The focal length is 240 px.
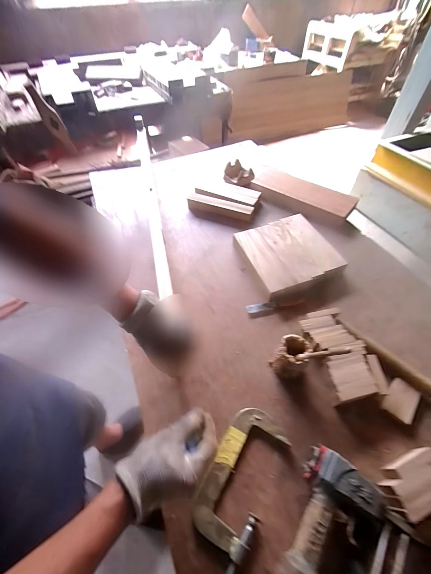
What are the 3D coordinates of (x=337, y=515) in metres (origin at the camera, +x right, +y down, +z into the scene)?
(0.187, 0.350, 0.372)

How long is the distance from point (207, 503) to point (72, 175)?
238.3 cm

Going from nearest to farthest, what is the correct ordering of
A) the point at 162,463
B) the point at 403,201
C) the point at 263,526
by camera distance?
1. the point at 162,463
2. the point at 263,526
3. the point at 403,201

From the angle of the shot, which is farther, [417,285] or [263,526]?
[417,285]

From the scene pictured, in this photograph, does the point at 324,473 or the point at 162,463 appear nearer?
the point at 162,463

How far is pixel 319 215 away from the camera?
2.725 ft

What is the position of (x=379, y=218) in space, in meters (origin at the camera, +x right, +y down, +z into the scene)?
(1.196, -0.503, 1.772)

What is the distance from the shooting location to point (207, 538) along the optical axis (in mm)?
381

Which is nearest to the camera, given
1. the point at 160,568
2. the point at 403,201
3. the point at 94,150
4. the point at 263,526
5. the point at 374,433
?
the point at 263,526

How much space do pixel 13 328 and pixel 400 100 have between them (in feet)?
9.890

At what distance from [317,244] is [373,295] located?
203 mm

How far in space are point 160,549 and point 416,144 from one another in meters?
2.396

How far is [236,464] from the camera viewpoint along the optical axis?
43.9 cm

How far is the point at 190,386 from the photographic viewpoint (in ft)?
1.733

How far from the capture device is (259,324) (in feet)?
2.022

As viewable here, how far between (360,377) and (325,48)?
249.5 cm

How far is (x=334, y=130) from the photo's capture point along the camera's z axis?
6.840 ft

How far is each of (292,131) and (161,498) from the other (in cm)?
270.7

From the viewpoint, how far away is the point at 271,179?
0.926 m

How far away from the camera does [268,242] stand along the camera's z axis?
0.733 meters

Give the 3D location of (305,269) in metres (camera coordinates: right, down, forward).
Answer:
(0.246, -0.047, 0.662)

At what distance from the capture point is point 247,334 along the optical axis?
0.600 m

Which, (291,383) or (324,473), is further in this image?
(291,383)
